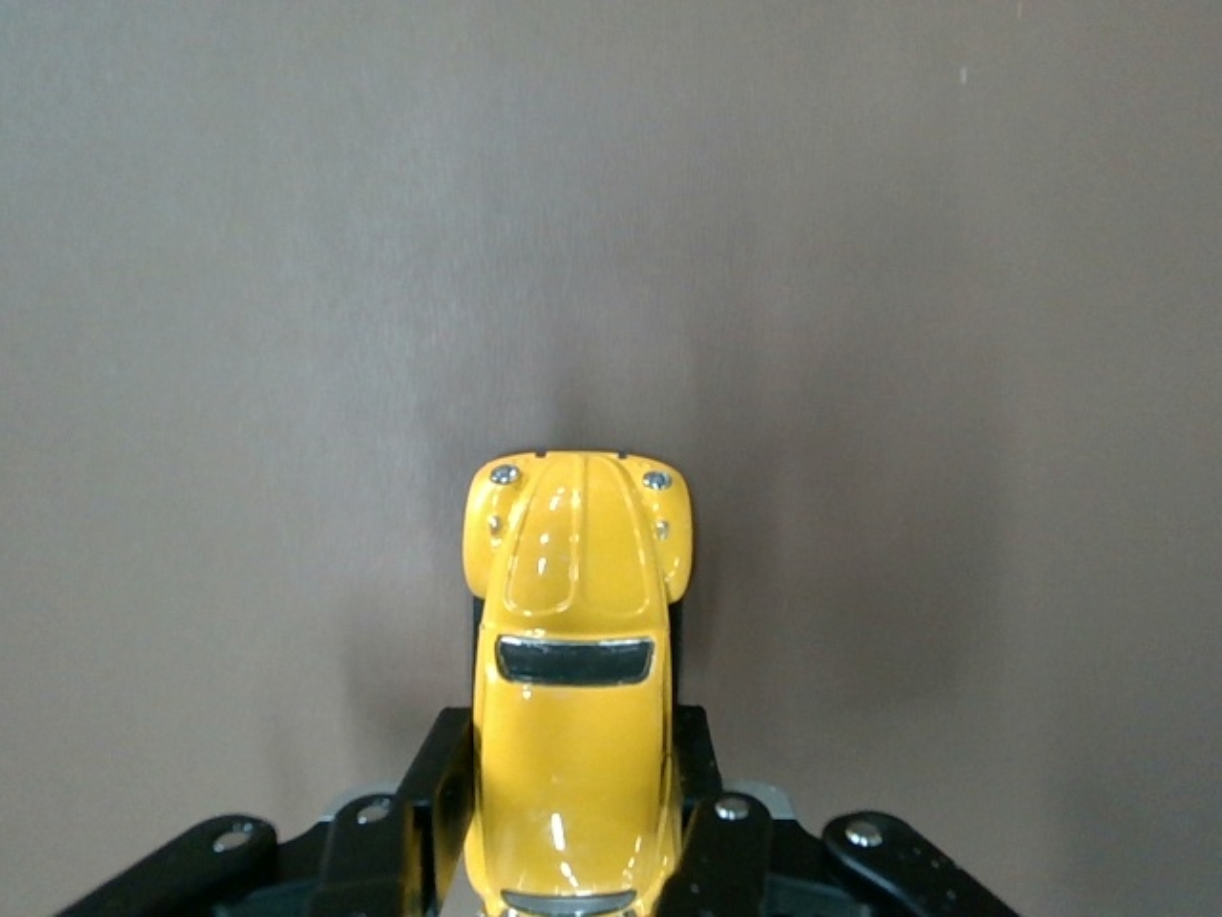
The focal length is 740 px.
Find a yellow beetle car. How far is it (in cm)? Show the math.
Pixel: (575, 535)
Edges: (474, 683), (671, 683)
Size in the image = 671 − 474 = 197 px
Actual size ≈ 3.7 cm
Distance from the camera = focal length × actual size ÷ size in the image = 740 × 3.7 ÷ 197 = 13.9 cm
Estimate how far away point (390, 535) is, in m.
0.169
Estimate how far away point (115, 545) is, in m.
0.167
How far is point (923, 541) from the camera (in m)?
0.172
